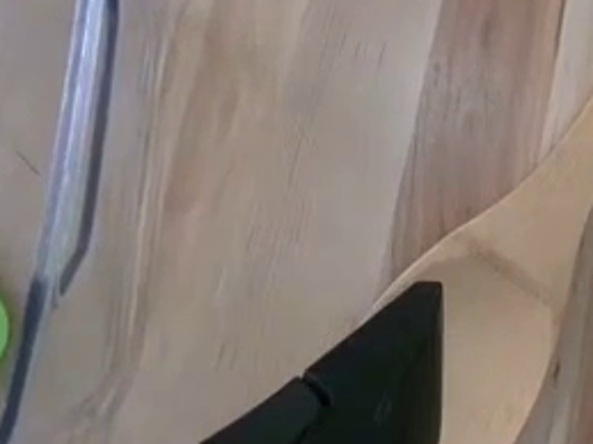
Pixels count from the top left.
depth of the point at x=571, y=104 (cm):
24.9
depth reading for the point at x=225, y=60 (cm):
25.7
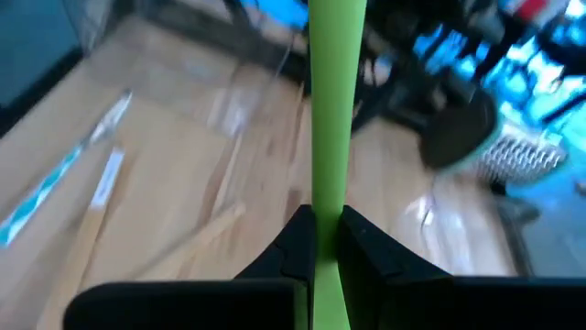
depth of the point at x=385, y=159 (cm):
52.3
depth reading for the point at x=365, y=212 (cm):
44.1
